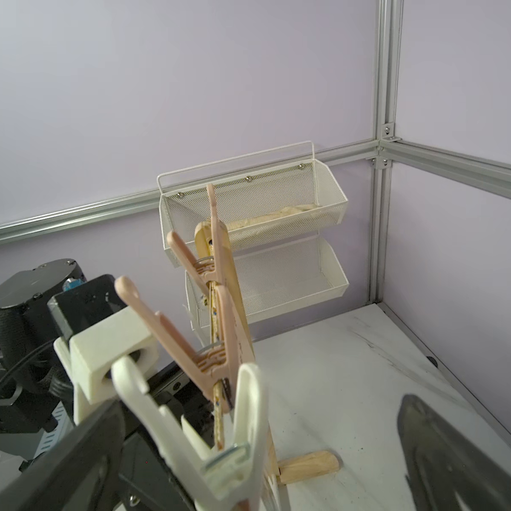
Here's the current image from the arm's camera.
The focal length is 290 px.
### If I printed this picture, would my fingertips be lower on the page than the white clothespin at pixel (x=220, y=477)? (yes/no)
No

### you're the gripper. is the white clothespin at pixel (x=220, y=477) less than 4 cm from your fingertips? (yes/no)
Yes

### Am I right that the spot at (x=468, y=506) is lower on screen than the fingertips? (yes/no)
Yes

